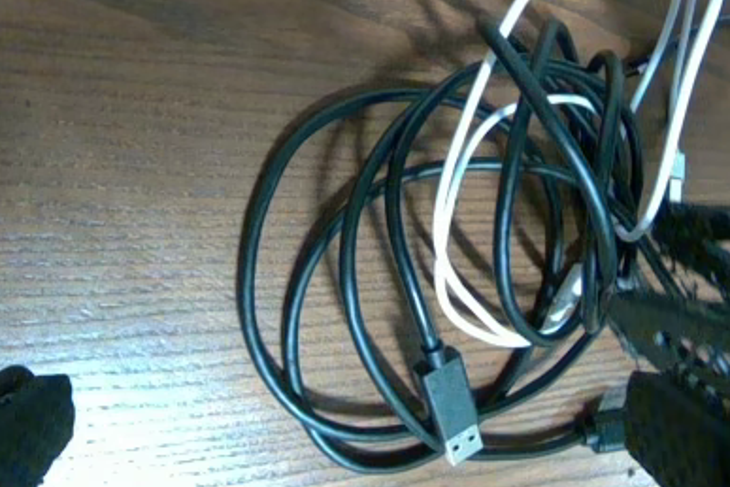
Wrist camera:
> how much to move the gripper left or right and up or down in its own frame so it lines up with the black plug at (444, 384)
right by 30 millimetres, down by 68 millimetres
